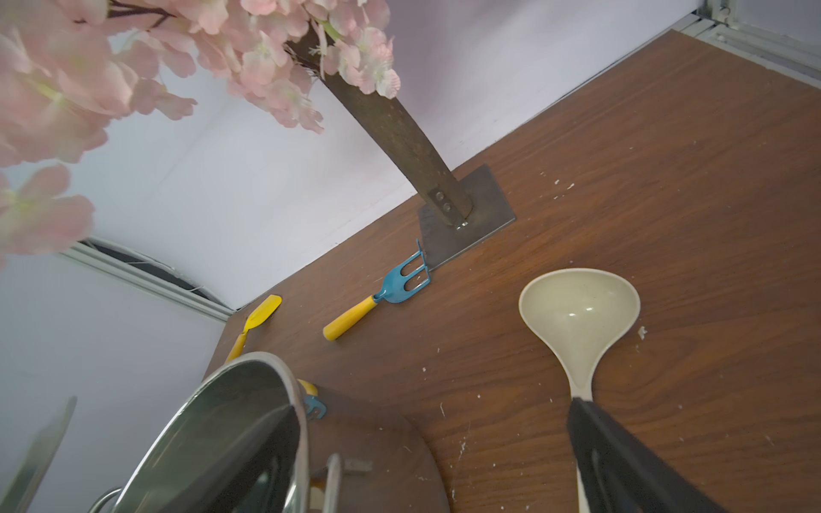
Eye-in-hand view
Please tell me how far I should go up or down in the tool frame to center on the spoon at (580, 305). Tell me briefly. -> You'd move 6.6 centimetres down.
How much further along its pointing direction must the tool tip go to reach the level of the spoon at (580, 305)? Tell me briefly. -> About 15.6 centimetres along the axis.
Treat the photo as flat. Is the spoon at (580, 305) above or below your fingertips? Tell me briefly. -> The spoon at (580, 305) appears above the fingertips in the photo.
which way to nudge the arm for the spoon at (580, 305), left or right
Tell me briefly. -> For the spoon at (580, 305), it's right.
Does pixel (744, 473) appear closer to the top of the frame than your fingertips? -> No.
